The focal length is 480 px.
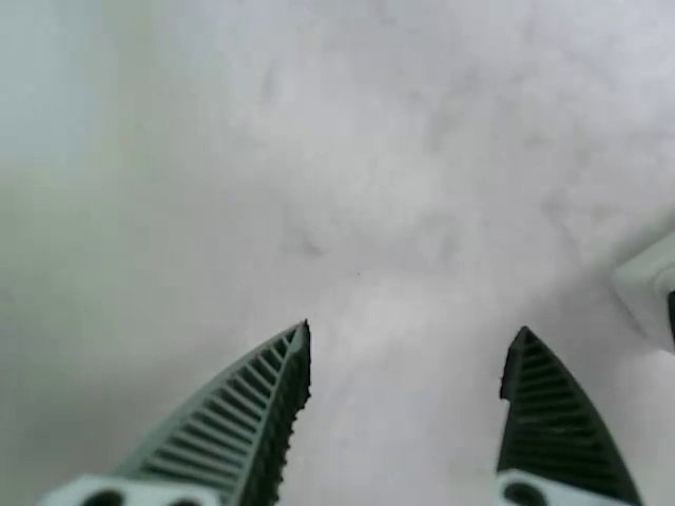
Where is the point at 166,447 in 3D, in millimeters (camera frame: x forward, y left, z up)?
(88, 29, -36)

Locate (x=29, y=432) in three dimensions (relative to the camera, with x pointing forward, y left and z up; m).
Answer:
(0.154, 0.096, -0.060)

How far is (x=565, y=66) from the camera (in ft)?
0.429

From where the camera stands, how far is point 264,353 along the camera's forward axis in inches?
4.50

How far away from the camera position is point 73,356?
0.493 feet

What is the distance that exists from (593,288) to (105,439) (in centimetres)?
15.3

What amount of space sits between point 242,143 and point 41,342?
0.089m

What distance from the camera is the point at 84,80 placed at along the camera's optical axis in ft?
0.467

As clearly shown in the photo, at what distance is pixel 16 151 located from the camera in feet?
0.480

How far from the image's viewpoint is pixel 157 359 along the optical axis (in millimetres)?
148

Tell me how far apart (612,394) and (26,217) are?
0.595ft

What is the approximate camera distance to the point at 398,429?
14.4 centimetres

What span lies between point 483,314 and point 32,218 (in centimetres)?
13.9

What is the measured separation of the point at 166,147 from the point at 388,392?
9.8 cm

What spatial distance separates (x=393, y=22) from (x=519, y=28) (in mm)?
34

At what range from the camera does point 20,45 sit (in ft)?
0.470

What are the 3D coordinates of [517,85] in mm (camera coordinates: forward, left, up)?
(132, -52, 44)

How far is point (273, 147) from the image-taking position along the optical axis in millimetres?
140
